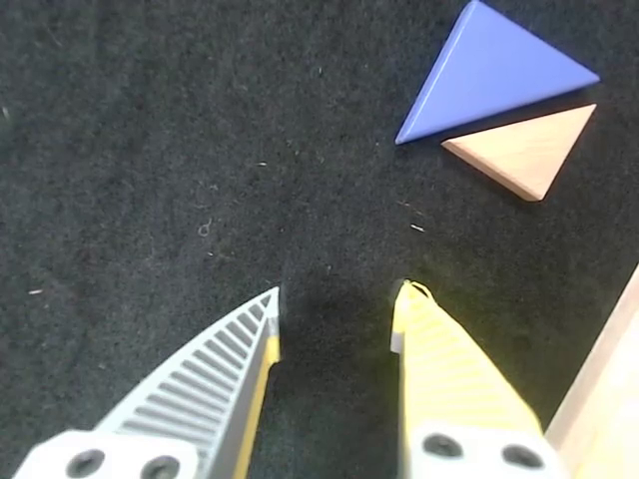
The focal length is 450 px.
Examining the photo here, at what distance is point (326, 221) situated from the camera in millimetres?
141

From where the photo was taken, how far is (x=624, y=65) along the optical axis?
148 millimetres

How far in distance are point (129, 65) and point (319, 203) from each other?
69 millimetres

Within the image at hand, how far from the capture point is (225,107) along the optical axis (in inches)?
5.39

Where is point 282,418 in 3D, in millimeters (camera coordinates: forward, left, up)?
(143, 8, -58)

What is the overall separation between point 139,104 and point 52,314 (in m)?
0.067

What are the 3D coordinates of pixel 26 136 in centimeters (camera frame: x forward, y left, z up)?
(13.2, 8.2, 2.8)

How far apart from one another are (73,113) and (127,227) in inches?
1.43

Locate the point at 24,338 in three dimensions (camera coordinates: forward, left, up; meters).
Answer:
(0.135, 0.084, -0.031)

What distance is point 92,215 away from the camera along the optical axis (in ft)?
0.442

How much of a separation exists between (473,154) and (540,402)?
85 mm

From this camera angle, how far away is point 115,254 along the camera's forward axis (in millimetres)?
136

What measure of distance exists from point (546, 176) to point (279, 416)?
0.111 metres

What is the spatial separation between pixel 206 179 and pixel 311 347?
6.1 centimetres

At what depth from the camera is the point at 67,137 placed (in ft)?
0.437

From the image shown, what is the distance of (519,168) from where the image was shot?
13.9 centimetres

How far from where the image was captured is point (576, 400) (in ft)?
0.496

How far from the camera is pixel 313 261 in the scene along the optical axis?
0.141 metres
